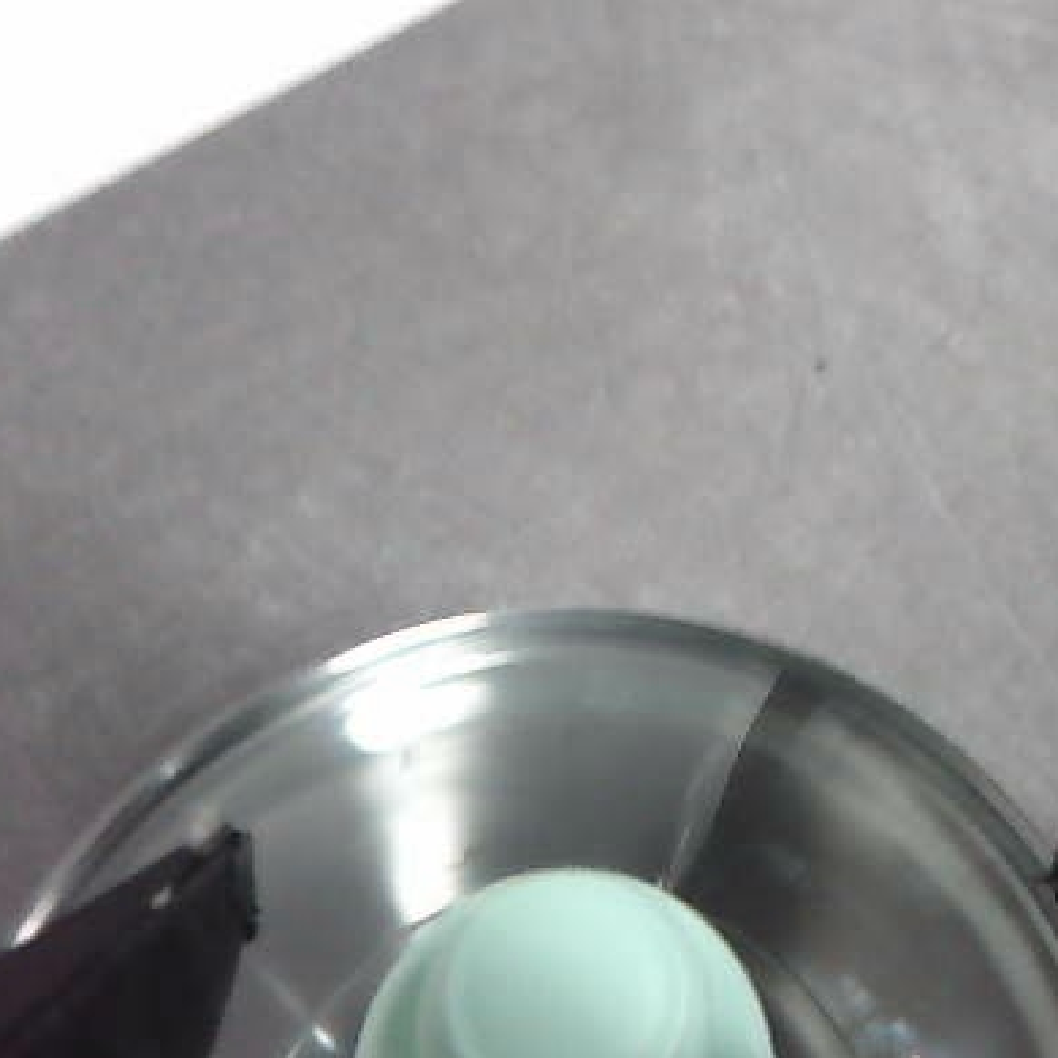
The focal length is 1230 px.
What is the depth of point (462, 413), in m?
0.436
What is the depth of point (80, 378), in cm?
43.6
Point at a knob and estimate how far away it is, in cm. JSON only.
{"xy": [562, 1053], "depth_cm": 13.1}
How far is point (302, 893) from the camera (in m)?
0.205
